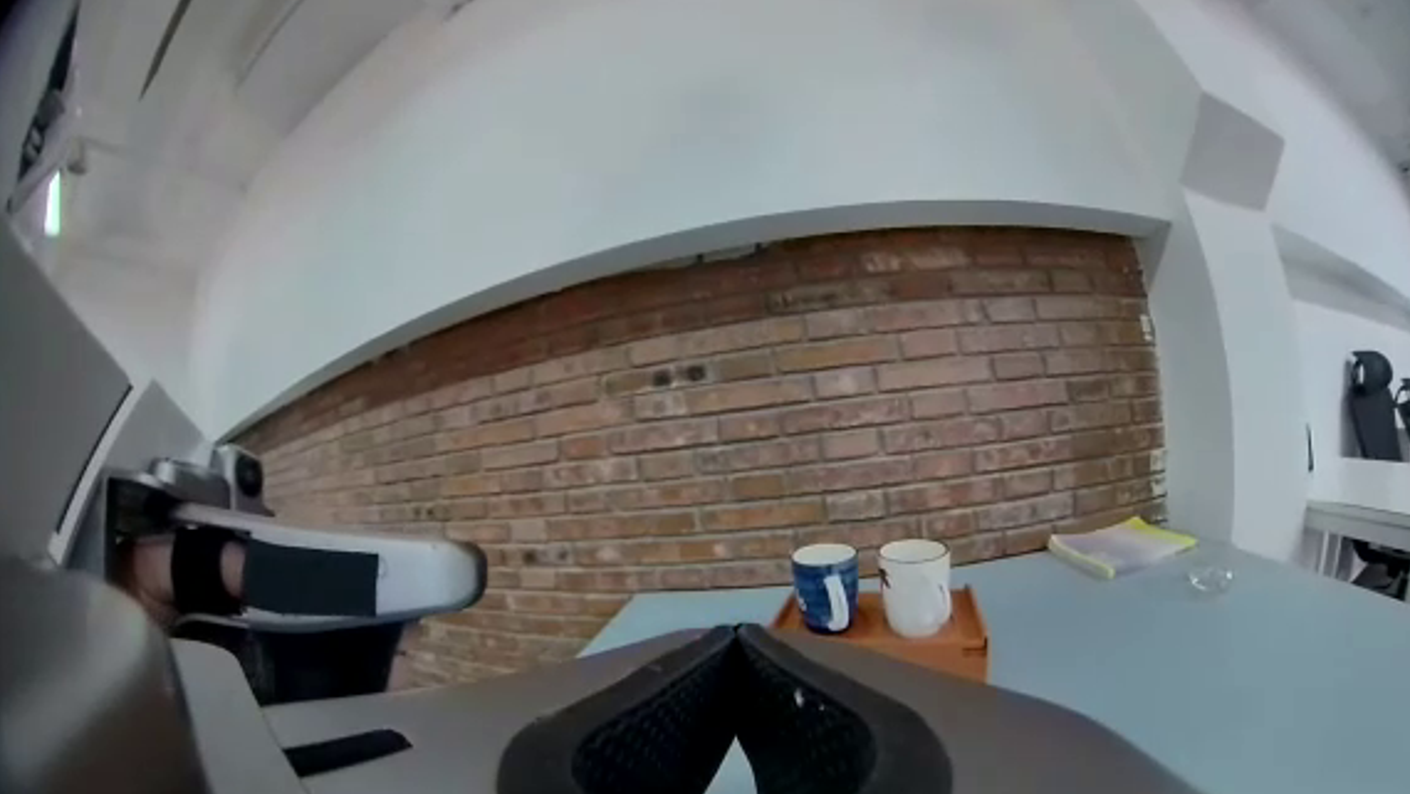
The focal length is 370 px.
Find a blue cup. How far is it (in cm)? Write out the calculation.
Location: (824, 587)
Endpoints: (795, 587), (857, 587)
Size in the image = 857 − 795 = 62 px
Real size ≈ 6.7 cm
Distance from the camera = focal length × real size ÷ size in the image = 370 × 6.7 ÷ 62 = 40.0 cm
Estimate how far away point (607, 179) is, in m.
0.582
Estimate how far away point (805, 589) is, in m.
0.391
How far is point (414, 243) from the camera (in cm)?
66.6
